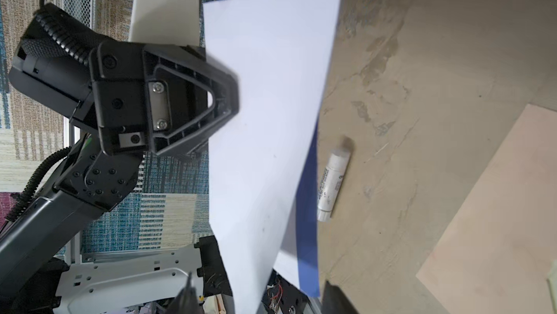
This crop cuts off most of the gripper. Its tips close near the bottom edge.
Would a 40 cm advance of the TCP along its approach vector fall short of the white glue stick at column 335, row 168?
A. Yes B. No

B.

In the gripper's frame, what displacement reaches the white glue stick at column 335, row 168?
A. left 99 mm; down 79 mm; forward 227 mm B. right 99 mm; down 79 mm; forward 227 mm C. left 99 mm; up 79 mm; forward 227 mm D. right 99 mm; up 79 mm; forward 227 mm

B.

